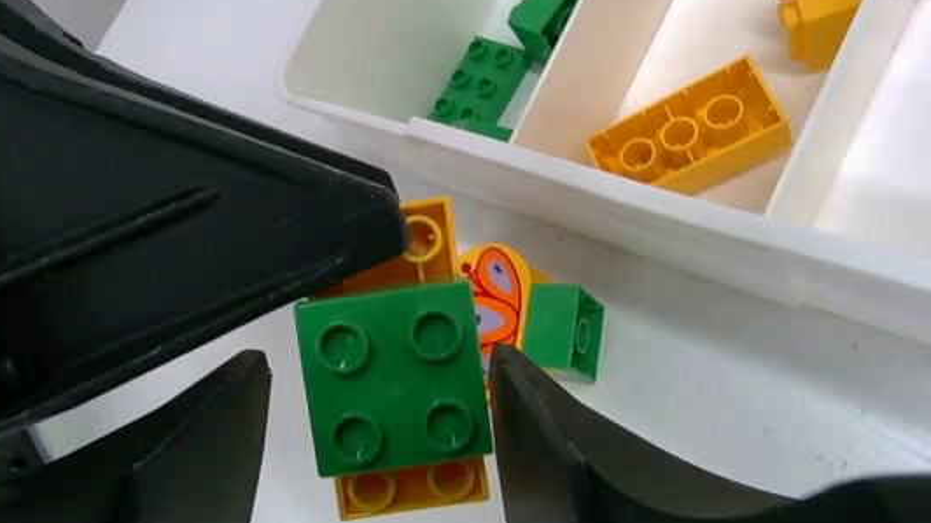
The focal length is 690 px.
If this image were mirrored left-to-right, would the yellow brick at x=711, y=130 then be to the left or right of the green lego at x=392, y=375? left
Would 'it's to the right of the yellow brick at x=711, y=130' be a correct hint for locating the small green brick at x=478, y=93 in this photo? no
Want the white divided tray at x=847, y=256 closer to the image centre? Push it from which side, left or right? right
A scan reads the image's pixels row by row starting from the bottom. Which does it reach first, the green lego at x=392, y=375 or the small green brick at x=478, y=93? the green lego
